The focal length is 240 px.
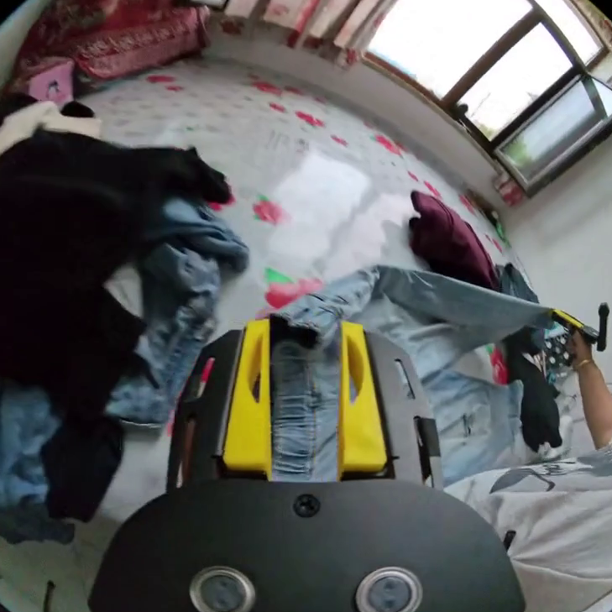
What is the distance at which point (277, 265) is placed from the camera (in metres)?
0.412

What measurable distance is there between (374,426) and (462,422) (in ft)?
1.691

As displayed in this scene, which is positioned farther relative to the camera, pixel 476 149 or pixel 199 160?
pixel 476 149

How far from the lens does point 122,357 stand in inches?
8.07

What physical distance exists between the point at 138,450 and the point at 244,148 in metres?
0.684

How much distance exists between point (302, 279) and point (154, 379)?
11.26 inches

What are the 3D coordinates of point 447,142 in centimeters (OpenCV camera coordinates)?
(99.3, -118.7, 128.0)

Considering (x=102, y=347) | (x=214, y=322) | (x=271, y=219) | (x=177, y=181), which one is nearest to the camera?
(x=102, y=347)

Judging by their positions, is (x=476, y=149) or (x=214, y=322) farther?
(x=476, y=149)

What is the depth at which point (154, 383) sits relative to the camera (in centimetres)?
22.4

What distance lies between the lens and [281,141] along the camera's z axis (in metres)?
0.641

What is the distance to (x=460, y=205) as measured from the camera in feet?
4.113

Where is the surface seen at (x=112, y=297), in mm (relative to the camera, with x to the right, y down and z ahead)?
(-210, -13, 208)

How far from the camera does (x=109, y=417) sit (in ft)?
0.609

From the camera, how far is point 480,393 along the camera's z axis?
0.477 meters

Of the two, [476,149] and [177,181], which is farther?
[476,149]

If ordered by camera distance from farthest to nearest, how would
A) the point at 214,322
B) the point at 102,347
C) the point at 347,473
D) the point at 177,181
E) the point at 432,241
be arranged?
1. the point at 432,241
2. the point at 214,322
3. the point at 177,181
4. the point at 102,347
5. the point at 347,473

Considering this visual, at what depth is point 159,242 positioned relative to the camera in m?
0.262

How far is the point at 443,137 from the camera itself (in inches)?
49.54

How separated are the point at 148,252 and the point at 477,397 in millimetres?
720

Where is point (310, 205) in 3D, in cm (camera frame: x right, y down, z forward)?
(0.9, -23.8, 53.3)

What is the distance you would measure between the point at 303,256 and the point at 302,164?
1.169 ft

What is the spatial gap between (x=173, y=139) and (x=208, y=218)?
390 millimetres
